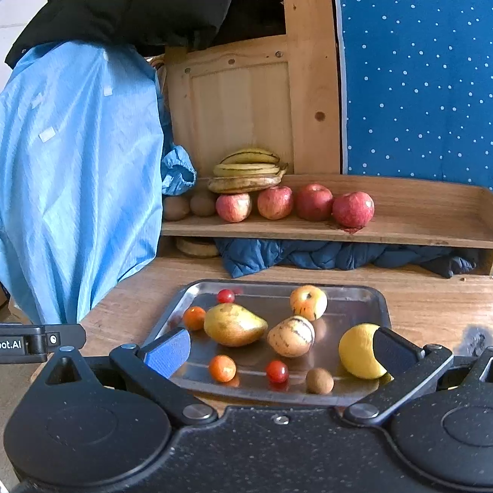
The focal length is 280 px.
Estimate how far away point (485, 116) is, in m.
0.368
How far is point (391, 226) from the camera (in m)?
0.461
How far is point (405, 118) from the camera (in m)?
0.420
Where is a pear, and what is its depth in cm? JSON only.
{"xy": [234, 324], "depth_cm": 31.2}
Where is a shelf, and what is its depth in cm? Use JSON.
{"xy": [430, 231], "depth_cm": 43.7}
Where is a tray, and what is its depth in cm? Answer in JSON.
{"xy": [377, 300], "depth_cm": 38.0}
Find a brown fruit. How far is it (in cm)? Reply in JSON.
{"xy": [319, 380], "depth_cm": 26.4}
